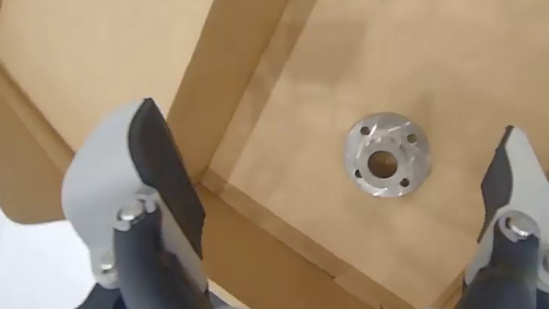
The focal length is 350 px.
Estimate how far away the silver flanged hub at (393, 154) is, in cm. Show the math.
True span ≈ 5.5 cm
Edges: (344, 154), (429, 154)
Span in pixels = 429 − 344 = 85 px
Depth = focal length × true span ÷ span in pixels = 350 × 5.5 ÷ 85 = 22.6 cm
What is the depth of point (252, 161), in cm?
26.5
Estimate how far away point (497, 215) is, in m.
0.086
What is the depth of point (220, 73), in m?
0.219
